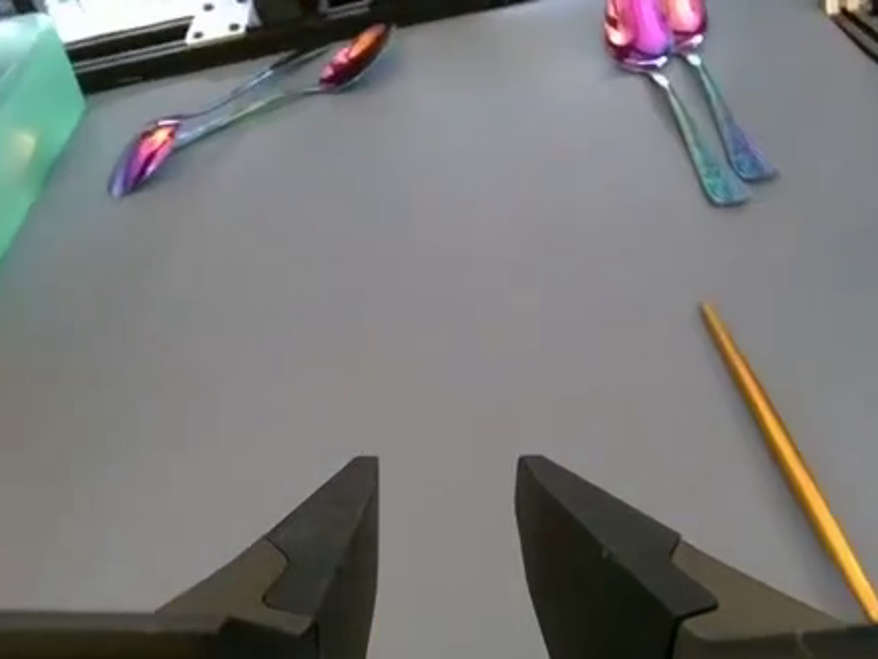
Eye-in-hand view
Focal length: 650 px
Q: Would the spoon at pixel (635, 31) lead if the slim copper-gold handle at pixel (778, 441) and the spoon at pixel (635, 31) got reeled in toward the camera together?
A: no
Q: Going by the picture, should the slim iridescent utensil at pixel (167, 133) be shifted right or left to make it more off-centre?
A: left
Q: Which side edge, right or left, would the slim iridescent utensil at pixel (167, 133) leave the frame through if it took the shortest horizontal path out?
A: left
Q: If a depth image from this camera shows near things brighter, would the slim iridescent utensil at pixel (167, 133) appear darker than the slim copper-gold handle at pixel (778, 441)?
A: yes
